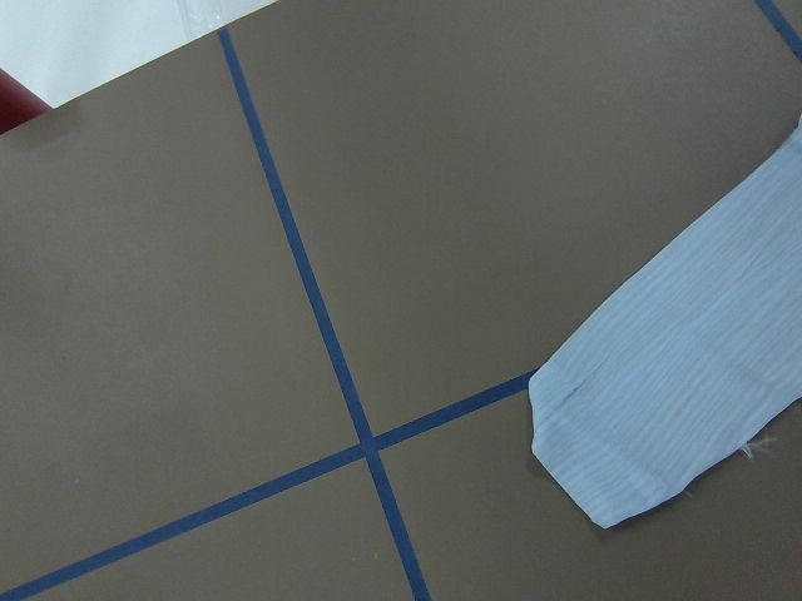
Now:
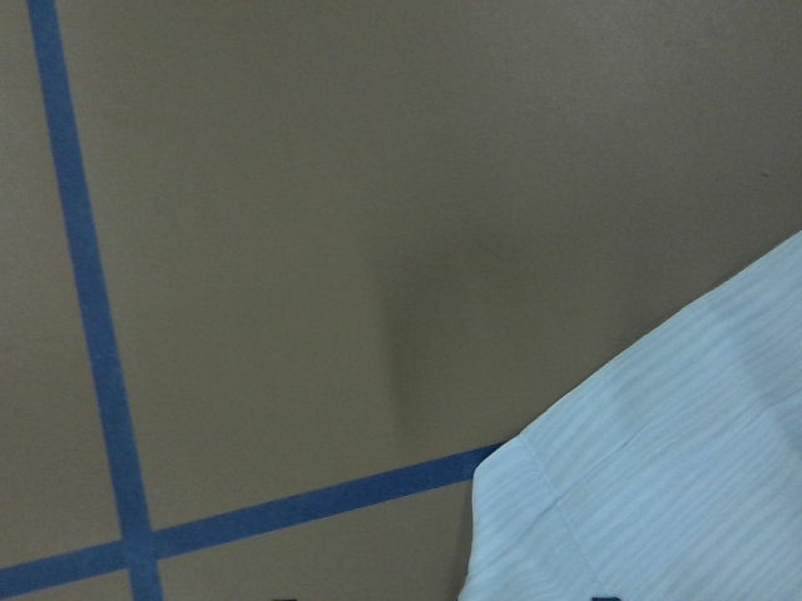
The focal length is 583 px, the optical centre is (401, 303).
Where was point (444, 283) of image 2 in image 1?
[494, 295]
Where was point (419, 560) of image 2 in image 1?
[508, 433]
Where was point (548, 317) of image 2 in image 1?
[551, 301]
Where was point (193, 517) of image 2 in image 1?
[393, 427]
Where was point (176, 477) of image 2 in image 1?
[381, 409]
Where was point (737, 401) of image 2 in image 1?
[667, 324]
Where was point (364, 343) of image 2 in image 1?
[459, 331]
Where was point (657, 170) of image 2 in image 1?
[593, 218]
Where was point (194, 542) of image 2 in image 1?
[395, 439]
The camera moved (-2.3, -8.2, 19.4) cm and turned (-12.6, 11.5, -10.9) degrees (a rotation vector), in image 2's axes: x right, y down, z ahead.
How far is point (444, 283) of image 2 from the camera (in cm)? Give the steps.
In image 1: (494, 295)
Lens distortion: small
Corrected for the turn = (494, 295) rotated by (12.6, -11.5, 10.9) degrees = (389, 173)
Shift in y = 173 - 283 = -110 px
Pixels from centre = 173 - 303 = -130 px
Depth = (focal length × move down - pixels from centre × move ahead) / shift = (583 × (-8.2) - (-130) × 19.4) / (-110) = (-4780.6 - (-2522)) / (-110) = -2258.6 / (-110) = 20.5 cm
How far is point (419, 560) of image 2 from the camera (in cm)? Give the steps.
In image 1: (508, 433)
Lens distortion: small
Corrected for the turn = (508, 433) rotated by (12.6, -11.5, 10.9) degrees = (375, 308)
Shift in y = 308 - 560 = -252 px
Pixels from centre = 308 - 303 = 5 px
Depth = (focal length × move down - pixels from centre × move ahead) / shift = (583 × (-8.2) - 5 × 19.4) / (-252) = (-4780.6 - 97) / (-252) = -4877.6 / (-252) = 19.4 cm
